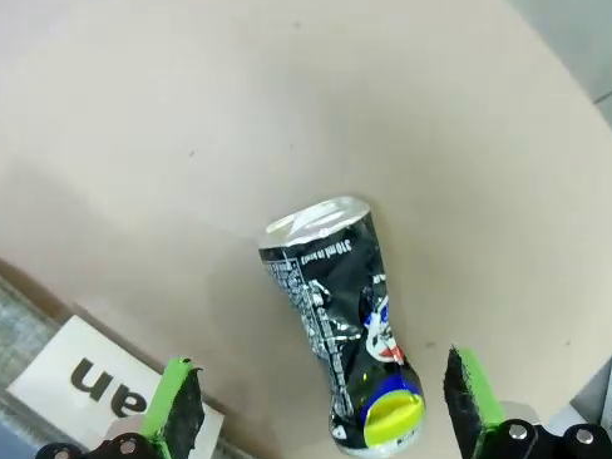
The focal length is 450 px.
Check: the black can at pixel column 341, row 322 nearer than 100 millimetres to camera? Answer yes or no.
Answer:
no
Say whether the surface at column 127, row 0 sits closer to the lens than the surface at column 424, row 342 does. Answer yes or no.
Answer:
yes
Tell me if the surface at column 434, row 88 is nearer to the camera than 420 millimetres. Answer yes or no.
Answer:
yes
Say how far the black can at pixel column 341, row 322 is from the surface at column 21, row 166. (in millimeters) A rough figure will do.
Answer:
202 millimetres
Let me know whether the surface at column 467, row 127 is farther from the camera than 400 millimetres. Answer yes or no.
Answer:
no
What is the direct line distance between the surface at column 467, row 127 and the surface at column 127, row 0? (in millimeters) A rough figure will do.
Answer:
201 millimetres
